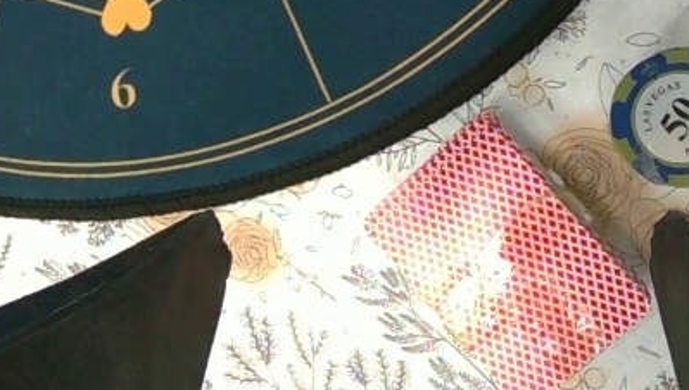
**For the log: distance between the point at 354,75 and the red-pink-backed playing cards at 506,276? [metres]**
0.099 metres

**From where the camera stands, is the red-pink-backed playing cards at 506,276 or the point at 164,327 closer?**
The point at 164,327

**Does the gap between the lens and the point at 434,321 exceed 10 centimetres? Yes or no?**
Yes

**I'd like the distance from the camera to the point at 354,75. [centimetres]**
29.7 centimetres

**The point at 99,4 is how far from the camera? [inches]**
12.9 inches

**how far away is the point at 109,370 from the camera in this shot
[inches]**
4.2 inches

